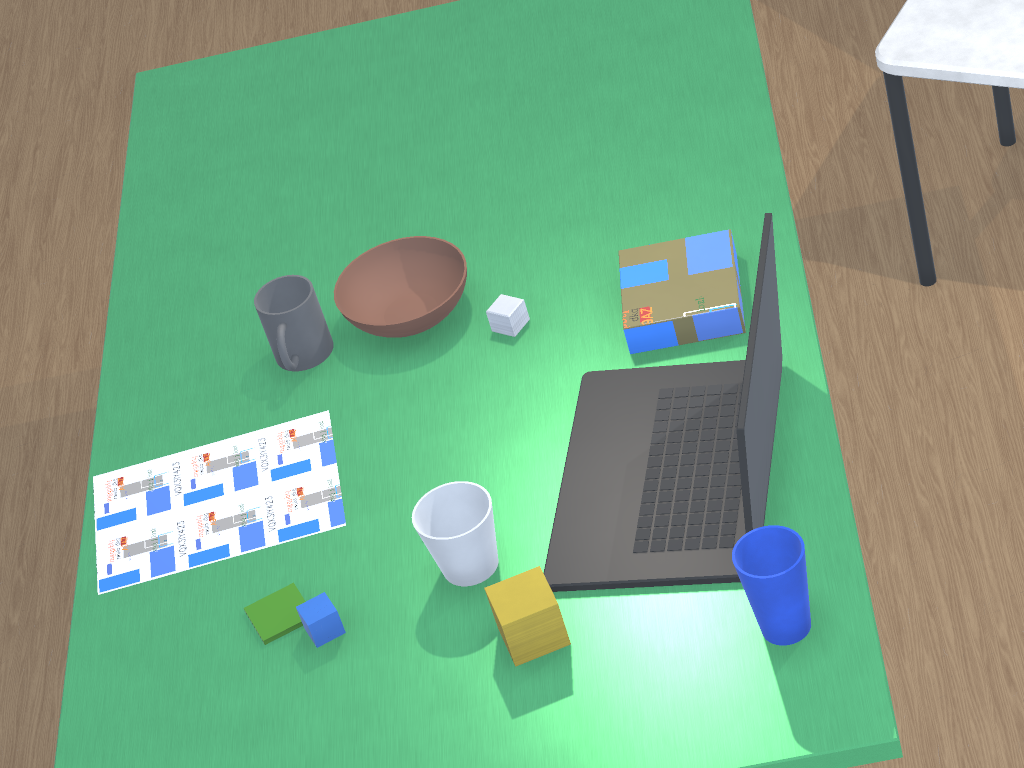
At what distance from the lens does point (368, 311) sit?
334.3cm

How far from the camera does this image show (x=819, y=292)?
4.467 metres

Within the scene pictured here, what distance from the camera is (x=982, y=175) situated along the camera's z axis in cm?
459.8

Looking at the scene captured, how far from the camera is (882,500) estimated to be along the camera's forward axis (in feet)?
13.347

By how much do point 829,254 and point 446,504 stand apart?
5.650 feet

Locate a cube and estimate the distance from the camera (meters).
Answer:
(507,315), 3.234 meters

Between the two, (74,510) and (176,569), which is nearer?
(176,569)

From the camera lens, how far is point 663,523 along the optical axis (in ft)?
9.627

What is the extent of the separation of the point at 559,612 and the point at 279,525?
43.2cm

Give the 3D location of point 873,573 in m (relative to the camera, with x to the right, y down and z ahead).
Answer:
(0.533, 0.280, 3.959)

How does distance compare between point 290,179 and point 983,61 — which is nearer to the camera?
point 290,179

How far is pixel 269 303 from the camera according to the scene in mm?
3309

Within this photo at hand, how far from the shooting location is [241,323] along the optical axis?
340.4 cm

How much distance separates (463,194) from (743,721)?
3.370 ft

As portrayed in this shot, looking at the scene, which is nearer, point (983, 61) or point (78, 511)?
point (983, 61)

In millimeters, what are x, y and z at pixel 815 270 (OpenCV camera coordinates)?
(510, -191, 4512)

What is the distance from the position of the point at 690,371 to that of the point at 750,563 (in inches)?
15.93

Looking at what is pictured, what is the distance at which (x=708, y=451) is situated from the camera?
300.4 cm
